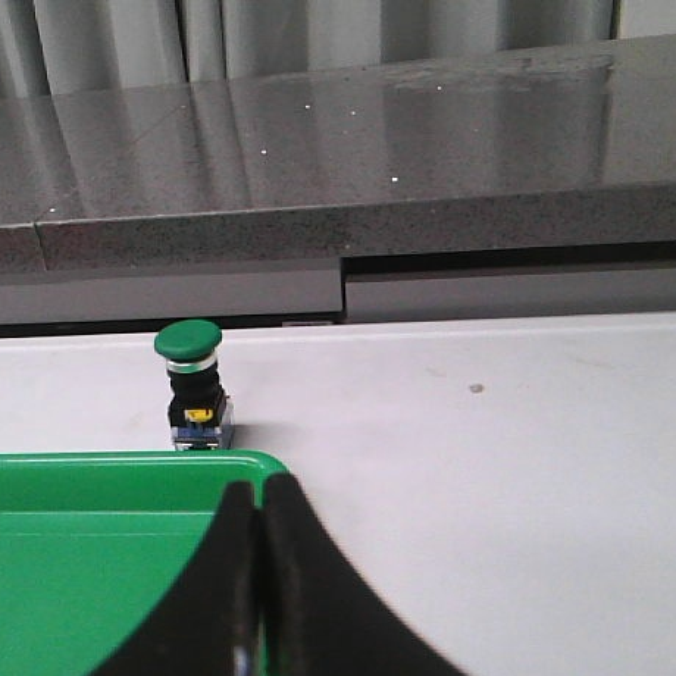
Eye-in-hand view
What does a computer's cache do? It keeps frequently used data close at hand so it can be accessed faster.
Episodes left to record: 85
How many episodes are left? 85 episodes
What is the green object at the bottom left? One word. Tray
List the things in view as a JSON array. ["green tray", "green-topped button", "white table", "dark stone ledge", "grey curtain or panels", "black gripper"]
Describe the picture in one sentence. A black gripper reaches over a white table holding a green tray and a small black device with a green round top, with a speckled dark stone surface behind.
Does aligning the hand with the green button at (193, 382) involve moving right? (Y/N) N
